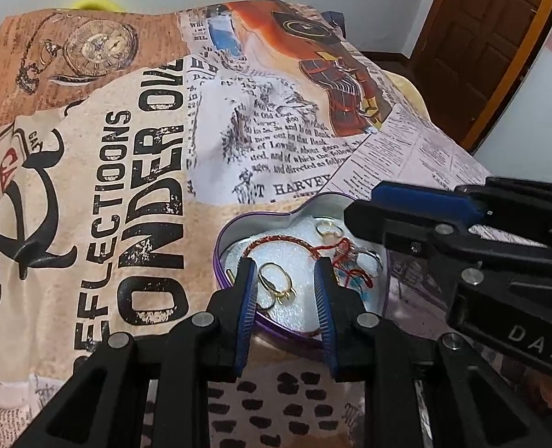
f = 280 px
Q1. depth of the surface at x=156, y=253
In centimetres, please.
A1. 15 centimetres

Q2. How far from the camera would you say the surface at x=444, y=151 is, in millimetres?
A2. 267 millimetres

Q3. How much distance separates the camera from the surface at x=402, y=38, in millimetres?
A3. 1622 millimetres

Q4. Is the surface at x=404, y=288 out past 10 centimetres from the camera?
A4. yes

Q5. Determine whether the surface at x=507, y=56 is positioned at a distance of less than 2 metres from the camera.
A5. yes

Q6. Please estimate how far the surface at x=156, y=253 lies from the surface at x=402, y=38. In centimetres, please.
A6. 226 centimetres

